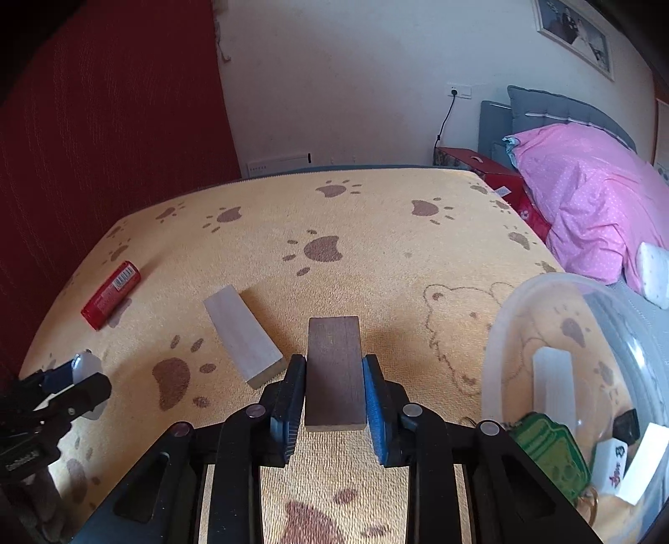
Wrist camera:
### Which is nearer to the camera, would you say: the spot at (511,221) or the spot at (374,127)? Use a full sentence.
The spot at (511,221) and the spot at (374,127) differ in depth, and the closer of them is the spot at (511,221).

### Using depth, how far is the spot at (514,111) from the spot at (511,221)? A rough figure will do. Use a full sentence.
The real-world distance between the spot at (514,111) and the spot at (511,221) is approximately 145 cm.

### Given the spot at (442,99) and the spot at (368,286), return the one closer to the camera. Use a full sentence.
Of the spot at (442,99) and the spot at (368,286), the lower depth value goes to the spot at (368,286).

### Depth to the spot at (288,265), please. A rough figure will do. Use a full sentence.
The spot at (288,265) lies at roughly 24 cm from the camera.

### Which of the spot at (514,111) or the spot at (409,312) is the shorter distance from the camera? Use a full sentence.
Comparing the spot at (514,111) with the spot at (409,312), the nearer to the camera is the spot at (409,312).

### Roughly how far is the spot at (374,127) from the spot at (368,286) in the actual scene? A rough figure will do. Use a full sentence.
The spot at (374,127) and the spot at (368,286) are 148 cm apart.

